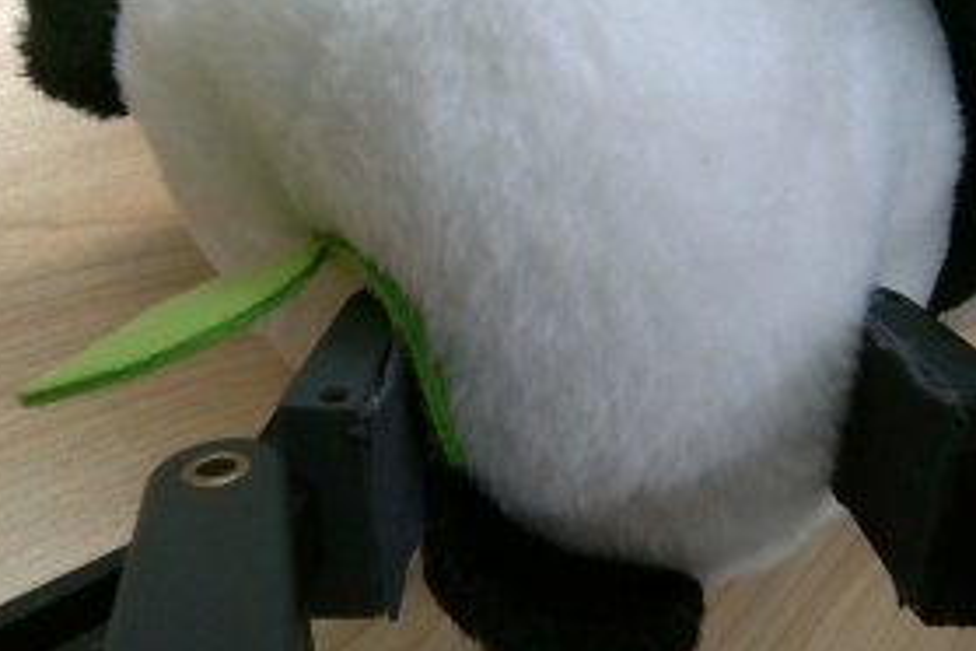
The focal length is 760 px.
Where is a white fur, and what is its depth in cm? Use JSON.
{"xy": [603, 103], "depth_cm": 7.7}
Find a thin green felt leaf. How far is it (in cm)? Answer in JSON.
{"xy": [218, 313], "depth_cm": 8.4}
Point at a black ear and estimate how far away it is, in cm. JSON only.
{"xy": [578, 621], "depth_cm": 8.4}
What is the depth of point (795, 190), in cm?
8.3
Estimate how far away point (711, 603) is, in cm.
16.2
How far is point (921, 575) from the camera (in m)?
0.071
